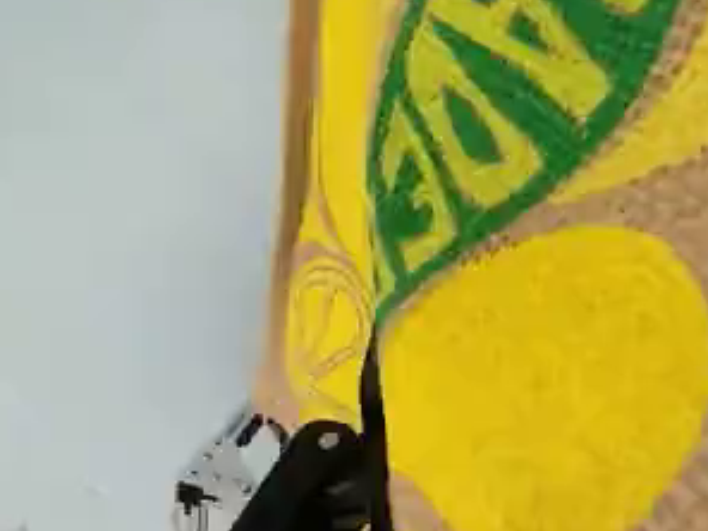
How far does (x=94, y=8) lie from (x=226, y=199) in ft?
1.341

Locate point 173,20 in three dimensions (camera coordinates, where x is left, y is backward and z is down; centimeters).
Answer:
(31.4, -103.0, -43.4)

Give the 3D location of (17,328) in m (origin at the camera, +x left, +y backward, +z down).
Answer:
(0.698, -1.369, 0.125)

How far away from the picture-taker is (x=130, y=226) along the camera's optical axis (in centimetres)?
120.3

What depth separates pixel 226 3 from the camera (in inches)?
38.94

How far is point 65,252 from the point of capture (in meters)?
1.268

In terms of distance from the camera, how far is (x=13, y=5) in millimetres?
1111

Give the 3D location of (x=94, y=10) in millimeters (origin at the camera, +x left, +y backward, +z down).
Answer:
(460, -1068, -460)

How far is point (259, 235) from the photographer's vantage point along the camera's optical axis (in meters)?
1.128

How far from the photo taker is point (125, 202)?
3.896 feet

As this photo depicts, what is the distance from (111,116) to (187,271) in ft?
1.064

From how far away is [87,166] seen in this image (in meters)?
1.185

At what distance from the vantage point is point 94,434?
141.6 cm

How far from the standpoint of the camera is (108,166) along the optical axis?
1171mm

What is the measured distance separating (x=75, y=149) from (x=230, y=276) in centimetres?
38.1
